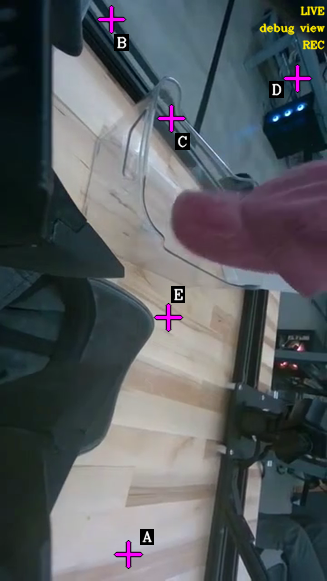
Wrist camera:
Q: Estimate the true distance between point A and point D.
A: 3.88 meters
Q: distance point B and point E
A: 1.88 meters
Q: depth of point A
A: 0.34 meters
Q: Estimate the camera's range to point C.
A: 0.43 meters
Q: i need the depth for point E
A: 0.43 meters
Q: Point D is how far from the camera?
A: 2.96 meters
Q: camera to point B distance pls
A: 1.55 meters
